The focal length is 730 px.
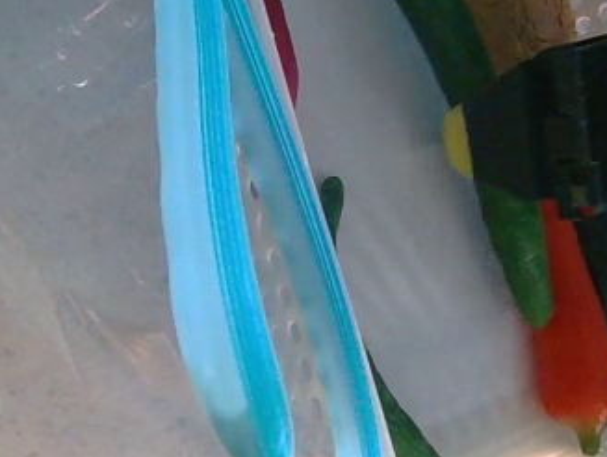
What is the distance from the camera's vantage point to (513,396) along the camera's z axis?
0.379 m

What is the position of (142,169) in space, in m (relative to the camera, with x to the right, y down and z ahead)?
(-0.068, -0.024, 0.303)

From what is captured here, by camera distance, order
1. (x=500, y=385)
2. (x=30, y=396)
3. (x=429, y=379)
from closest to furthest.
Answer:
1. (x=30, y=396)
2. (x=429, y=379)
3. (x=500, y=385)

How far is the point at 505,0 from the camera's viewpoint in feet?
1.306

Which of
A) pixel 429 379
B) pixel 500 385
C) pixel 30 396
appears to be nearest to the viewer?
pixel 30 396

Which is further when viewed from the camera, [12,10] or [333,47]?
[333,47]

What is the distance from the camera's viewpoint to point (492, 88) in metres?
0.317

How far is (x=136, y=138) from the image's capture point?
30.5 cm

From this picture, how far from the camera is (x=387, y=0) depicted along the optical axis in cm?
39.5

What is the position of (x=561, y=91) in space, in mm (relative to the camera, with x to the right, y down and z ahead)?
(98, -52, 285)

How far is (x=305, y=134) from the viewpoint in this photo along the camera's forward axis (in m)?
0.347

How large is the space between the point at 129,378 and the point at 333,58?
187 mm

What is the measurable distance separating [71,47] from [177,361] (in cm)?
13.7

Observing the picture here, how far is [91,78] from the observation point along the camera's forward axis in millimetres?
301

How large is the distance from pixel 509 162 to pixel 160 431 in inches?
7.28

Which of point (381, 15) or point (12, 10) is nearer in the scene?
point (12, 10)

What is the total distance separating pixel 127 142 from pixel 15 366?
10.3cm

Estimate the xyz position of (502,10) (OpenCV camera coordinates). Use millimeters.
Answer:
(105, -116, 399)

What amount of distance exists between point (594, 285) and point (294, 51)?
8.28 inches

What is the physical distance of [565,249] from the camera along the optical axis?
38.9cm

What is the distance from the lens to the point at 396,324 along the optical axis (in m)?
0.350

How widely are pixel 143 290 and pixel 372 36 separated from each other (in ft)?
0.606
